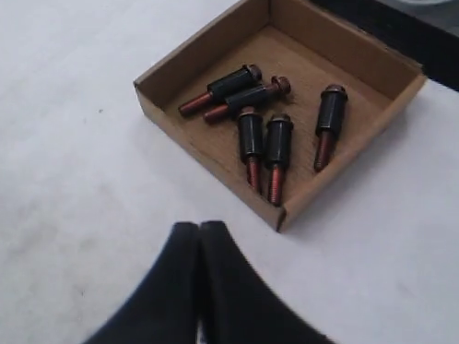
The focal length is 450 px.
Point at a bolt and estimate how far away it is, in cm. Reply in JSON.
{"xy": [243, 78], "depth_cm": 36.2}
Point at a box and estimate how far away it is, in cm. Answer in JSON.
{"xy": [276, 30], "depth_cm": 41.0}
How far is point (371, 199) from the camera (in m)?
0.319
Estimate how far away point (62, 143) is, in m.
0.364
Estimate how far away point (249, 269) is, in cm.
9.2
